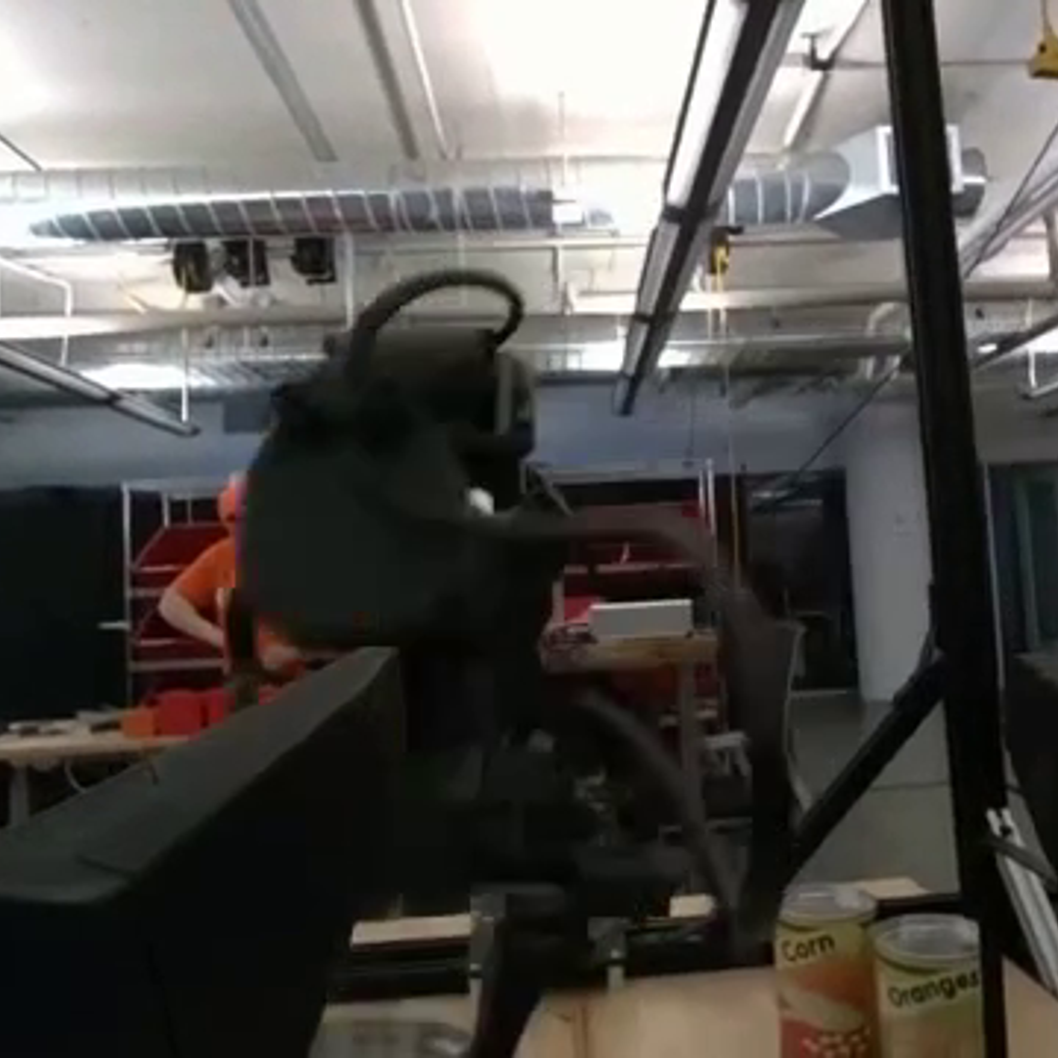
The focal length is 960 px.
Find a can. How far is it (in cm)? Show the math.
Position in the image: (924, 944)
Opposite edges: (876, 989), (979, 984)
Span in pixels = sqrt((979 - 876)^2 + (989 - 984)^2) = 103 px
Physical span ≈ 5.5 cm
Distance = focal length * physical span / span in pixels = 960 * 5.5 / 103 = 51.3 cm
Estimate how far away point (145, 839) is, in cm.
6.1
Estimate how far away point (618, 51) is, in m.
3.098
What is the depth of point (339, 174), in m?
3.473
